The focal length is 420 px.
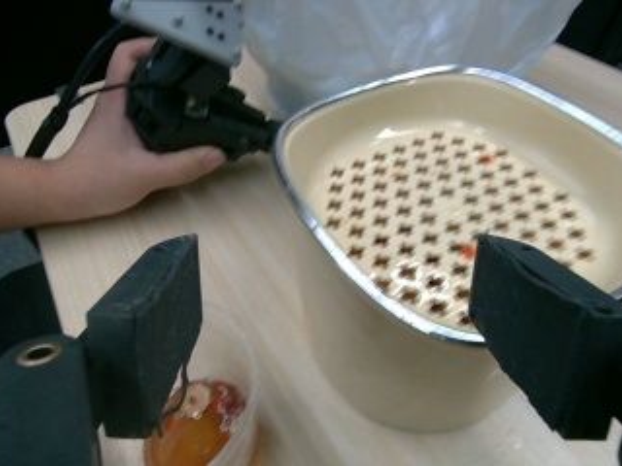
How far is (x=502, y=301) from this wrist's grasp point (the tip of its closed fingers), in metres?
0.043

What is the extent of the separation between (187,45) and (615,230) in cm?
22.4

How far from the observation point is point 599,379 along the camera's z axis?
68 millimetres

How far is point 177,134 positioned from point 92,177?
72 millimetres

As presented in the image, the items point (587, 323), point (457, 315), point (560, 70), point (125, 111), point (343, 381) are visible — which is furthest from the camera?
point (560, 70)

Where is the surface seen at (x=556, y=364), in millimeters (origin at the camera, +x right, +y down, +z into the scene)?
(41, 22, 72)

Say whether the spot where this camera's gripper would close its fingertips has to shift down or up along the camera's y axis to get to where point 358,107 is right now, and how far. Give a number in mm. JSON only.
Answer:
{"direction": "up", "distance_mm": 69}

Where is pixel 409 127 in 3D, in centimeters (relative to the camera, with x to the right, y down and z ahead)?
(5.3, -5.7, 23.0)

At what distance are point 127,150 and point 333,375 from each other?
0.199 meters

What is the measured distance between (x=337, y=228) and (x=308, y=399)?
11.1 centimetres

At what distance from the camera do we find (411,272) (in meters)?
0.170

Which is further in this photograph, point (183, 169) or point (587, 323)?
point (183, 169)

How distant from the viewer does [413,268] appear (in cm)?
17.2

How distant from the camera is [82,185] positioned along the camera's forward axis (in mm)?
290

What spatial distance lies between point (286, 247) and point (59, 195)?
0.166m

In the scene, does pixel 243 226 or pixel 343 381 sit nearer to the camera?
pixel 343 381

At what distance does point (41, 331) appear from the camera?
0.351 metres

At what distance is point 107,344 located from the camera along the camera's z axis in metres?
0.065

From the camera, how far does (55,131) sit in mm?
292

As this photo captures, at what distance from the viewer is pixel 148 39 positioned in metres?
0.274

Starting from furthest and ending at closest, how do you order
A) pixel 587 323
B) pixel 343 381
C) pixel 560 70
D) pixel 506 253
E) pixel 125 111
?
1. pixel 560 70
2. pixel 125 111
3. pixel 343 381
4. pixel 506 253
5. pixel 587 323

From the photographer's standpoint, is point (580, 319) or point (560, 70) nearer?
point (580, 319)

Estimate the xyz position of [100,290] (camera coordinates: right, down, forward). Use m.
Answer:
(-0.146, 0.040, 0.287)

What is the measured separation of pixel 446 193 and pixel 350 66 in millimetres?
110

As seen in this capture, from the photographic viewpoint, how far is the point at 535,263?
83 mm

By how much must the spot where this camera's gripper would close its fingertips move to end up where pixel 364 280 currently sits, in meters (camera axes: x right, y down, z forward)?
(0.012, 0.009, 0.024)

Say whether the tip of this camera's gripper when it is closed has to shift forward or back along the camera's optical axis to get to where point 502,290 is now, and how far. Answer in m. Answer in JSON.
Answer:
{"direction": "back", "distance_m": 0.025}
